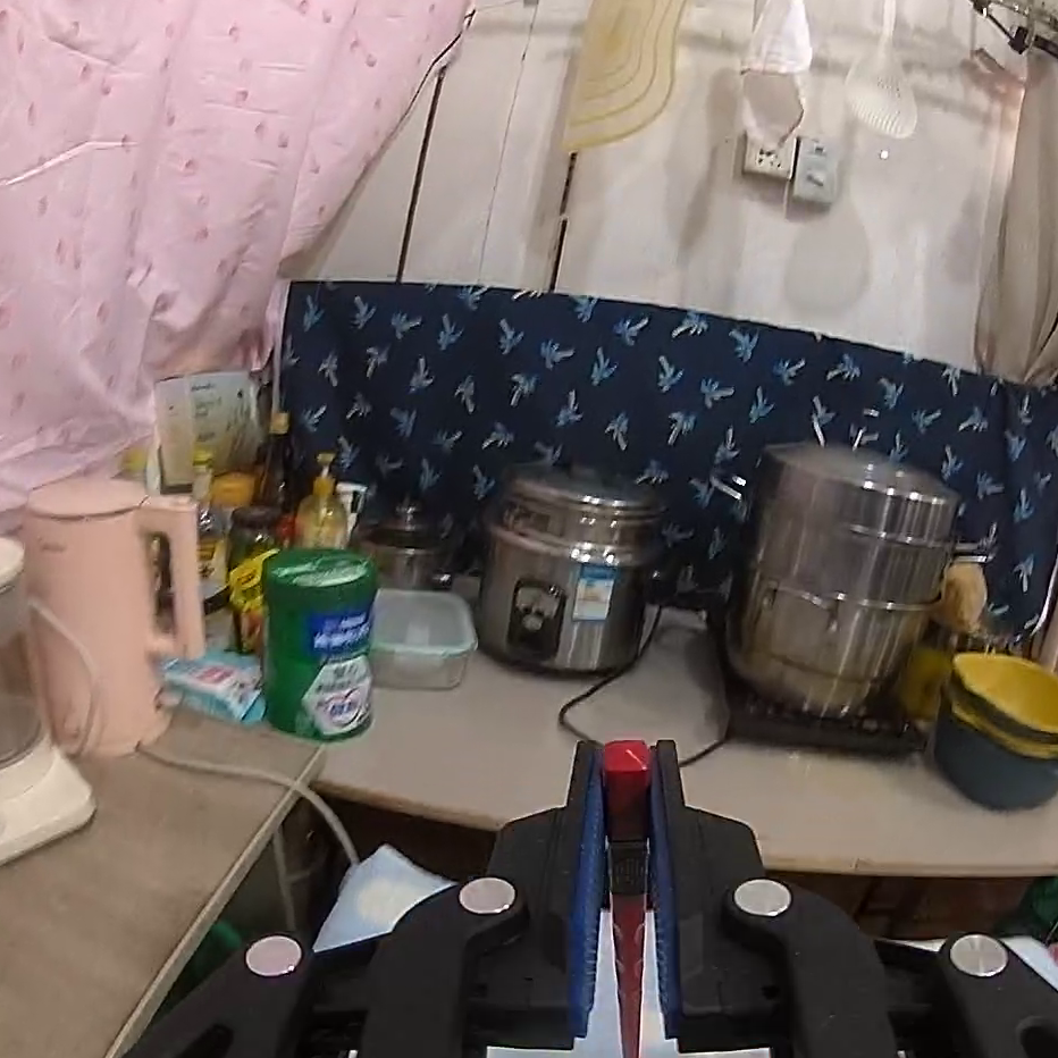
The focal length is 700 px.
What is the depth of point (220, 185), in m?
0.743
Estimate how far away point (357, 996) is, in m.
0.066
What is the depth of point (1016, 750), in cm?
73.8
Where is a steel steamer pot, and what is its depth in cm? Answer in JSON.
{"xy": [847, 555], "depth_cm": 79.0}
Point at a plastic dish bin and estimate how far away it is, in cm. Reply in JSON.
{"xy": [425, 637], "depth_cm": 84.2}
